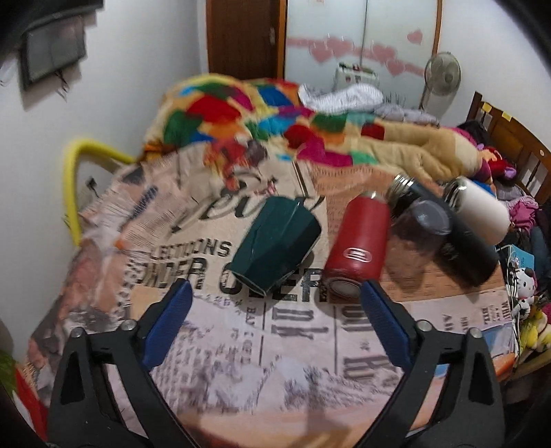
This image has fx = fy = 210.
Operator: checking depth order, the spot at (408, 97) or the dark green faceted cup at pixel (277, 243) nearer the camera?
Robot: dark green faceted cup at pixel (277, 243)
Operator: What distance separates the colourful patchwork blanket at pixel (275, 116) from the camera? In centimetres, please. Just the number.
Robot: 71.1
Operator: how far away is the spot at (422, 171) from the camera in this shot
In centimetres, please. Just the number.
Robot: 51.6
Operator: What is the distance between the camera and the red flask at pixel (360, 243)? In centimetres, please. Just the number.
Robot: 19.0
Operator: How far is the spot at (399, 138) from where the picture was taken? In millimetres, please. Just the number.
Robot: 587
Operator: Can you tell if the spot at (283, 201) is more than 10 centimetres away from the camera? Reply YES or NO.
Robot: YES
